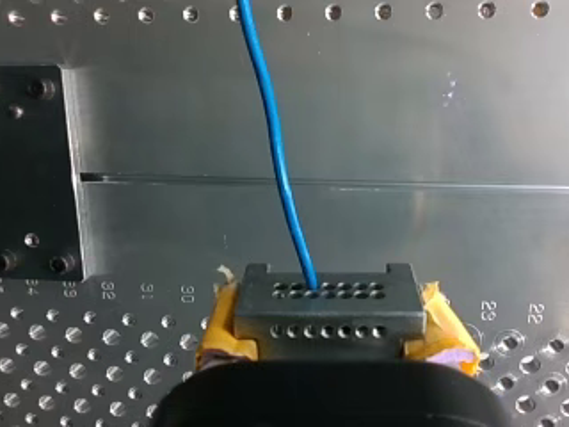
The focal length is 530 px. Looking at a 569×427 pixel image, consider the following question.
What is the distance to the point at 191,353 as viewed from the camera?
266mm

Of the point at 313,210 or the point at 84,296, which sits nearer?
the point at 313,210

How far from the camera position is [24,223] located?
26.3 centimetres

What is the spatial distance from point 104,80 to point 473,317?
0.640ft

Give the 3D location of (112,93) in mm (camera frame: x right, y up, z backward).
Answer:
(-76, 53, -245)

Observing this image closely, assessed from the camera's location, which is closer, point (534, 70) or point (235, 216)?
point (534, 70)

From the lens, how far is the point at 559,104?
0.687ft

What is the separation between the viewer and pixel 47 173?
0.836ft

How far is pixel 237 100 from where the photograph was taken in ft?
0.770

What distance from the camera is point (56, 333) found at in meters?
0.278

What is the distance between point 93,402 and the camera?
28.3 centimetres

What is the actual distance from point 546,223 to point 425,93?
75 millimetres

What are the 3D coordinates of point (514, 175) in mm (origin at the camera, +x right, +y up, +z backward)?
(96, 16, -218)

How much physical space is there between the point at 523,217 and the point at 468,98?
56 millimetres

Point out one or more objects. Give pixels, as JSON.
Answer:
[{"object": "grey block", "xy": [331, 308]}]

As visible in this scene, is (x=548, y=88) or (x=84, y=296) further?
(x=84, y=296)

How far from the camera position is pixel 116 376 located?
27.7 cm

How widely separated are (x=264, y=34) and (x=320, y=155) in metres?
0.055
